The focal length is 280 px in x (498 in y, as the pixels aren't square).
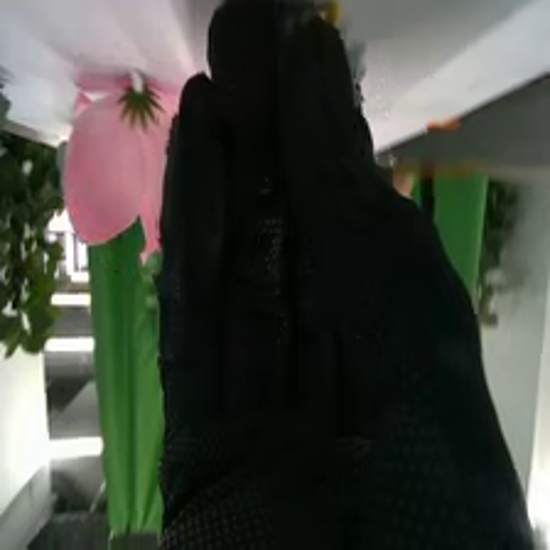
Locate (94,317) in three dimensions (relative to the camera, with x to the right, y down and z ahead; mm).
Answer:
(-874, 120, 1312)

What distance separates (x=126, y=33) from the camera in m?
0.095

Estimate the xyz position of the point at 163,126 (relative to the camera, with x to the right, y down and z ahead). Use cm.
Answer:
(-5.3, -3.8, 12.7)

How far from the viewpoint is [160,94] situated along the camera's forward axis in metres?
0.132

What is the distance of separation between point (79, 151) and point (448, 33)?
148 millimetres

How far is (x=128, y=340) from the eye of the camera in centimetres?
132.6

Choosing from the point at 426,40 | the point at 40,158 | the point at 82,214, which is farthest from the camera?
the point at 40,158

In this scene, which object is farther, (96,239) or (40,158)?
(40,158)

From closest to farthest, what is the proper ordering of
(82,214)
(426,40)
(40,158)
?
1. (426,40)
2. (82,214)
3. (40,158)

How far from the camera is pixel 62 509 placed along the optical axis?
2629 mm

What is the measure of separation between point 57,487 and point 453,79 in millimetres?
3509

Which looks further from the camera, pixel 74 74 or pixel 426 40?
pixel 74 74

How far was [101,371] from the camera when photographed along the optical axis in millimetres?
1322

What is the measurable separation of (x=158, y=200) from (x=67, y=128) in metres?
0.131

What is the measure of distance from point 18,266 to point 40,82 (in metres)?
3.086

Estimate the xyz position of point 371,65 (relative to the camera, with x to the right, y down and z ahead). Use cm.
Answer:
(3.8, -4.8, 11.3)

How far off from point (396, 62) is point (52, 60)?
0.461 feet

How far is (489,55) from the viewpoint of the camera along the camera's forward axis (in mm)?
102

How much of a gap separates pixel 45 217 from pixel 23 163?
0.903 ft

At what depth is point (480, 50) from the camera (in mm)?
99

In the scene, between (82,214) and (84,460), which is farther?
(84,460)

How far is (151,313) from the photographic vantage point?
4.343 feet

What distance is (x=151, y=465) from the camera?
4.523 feet
